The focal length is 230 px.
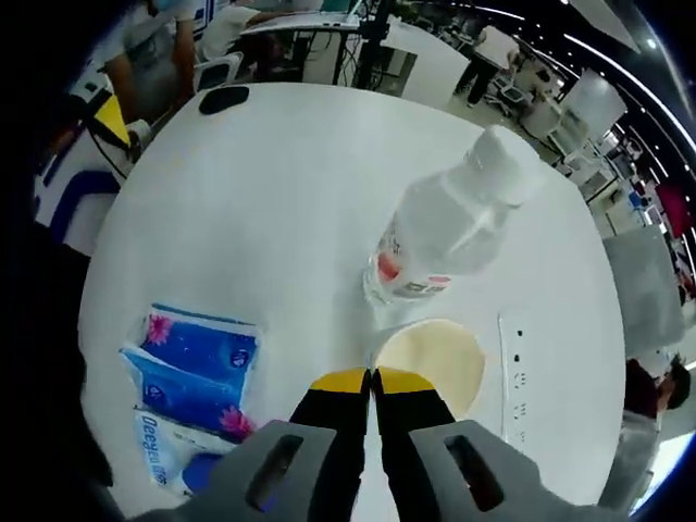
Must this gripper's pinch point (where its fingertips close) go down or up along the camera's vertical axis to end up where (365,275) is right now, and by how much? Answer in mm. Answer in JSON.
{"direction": "up", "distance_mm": 46}

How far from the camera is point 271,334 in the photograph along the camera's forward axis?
0.188 meters

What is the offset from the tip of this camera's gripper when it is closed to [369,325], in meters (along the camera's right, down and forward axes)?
(-0.008, 0.001, 0.085)

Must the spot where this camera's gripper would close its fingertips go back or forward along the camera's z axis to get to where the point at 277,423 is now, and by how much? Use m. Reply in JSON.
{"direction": "back", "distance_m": 0.070}

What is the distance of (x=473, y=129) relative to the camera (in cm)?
44.5

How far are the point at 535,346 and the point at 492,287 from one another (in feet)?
0.385

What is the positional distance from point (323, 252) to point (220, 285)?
11.2 centimetres

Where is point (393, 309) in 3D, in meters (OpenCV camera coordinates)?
(0.027, 0.043, 0.224)

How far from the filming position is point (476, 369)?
0.409 feet

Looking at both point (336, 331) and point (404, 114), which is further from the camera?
point (404, 114)

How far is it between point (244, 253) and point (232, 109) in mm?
320

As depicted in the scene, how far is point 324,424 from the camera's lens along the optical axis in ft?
0.209

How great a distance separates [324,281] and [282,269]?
0.143 ft

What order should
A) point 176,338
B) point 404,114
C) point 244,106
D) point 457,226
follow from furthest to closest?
point 404,114 > point 244,106 > point 176,338 > point 457,226

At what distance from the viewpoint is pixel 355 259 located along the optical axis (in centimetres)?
23.7

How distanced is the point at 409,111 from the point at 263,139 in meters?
0.303

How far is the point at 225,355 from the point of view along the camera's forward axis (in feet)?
0.491

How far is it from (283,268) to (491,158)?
0.647 feet

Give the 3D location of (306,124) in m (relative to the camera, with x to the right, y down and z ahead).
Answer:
(-0.096, -0.226, 0.311)

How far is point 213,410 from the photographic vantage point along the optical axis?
0.133 metres

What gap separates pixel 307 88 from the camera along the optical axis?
1.205 ft

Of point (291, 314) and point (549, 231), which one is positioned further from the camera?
point (549, 231)

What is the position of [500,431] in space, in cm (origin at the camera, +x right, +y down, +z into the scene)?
(16.4, 20.2, 19.1)

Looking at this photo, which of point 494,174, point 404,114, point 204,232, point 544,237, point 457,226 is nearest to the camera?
point 494,174

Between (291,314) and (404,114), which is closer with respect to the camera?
(291,314)

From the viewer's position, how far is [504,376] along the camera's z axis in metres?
0.221

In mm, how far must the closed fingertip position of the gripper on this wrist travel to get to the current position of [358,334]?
82
